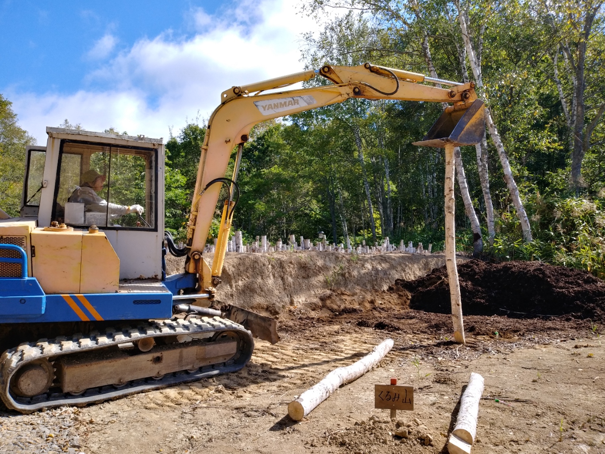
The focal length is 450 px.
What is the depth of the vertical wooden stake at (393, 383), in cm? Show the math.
Opposite edges: (393, 377), (393, 419)
True span ~ 32.3 cm
Apparent span = 419 - 377 = 42 px
Distance from the camera = focal length * true span / apparent span = 450 * 32.3 / 42 = 346.1 cm
